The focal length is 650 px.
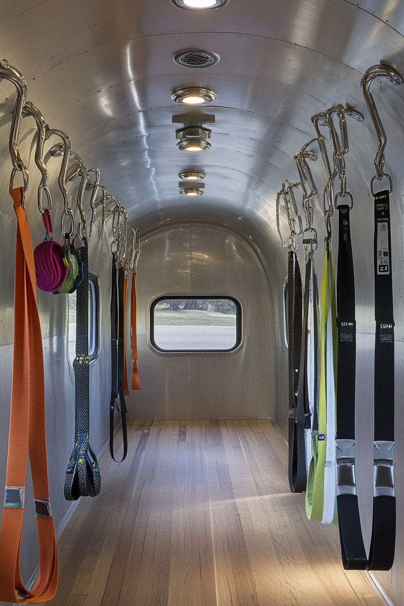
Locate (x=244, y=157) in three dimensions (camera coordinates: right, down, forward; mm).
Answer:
(306, -1044, 4715)

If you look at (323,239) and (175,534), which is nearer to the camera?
(175,534)

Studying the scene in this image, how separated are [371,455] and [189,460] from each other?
294 centimetres

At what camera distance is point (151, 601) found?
3246 millimetres

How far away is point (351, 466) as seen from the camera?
2602mm

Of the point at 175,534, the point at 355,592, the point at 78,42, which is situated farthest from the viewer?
the point at 175,534

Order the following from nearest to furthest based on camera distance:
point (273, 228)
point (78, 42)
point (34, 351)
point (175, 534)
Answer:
point (34, 351)
point (78, 42)
point (175, 534)
point (273, 228)

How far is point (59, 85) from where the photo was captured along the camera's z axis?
2763 millimetres

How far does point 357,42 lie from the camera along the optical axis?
7.56 feet

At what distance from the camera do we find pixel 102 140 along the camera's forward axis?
391cm

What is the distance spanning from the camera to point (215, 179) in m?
5.82

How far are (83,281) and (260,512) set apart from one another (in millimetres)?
2416

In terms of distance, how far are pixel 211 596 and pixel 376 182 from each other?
7.54 ft

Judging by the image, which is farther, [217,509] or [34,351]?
[217,509]

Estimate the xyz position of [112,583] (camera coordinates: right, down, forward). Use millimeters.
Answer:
(-485, 1518, 3453)

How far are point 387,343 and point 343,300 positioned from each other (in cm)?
33

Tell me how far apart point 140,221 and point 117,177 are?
2.41 m

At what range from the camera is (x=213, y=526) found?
4.38 meters

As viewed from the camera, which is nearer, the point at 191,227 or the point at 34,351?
the point at 34,351

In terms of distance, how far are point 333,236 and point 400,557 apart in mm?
2135

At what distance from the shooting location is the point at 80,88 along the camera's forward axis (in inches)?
115

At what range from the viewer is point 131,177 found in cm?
529

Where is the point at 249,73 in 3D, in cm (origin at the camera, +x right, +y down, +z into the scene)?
(21, -103, 297)
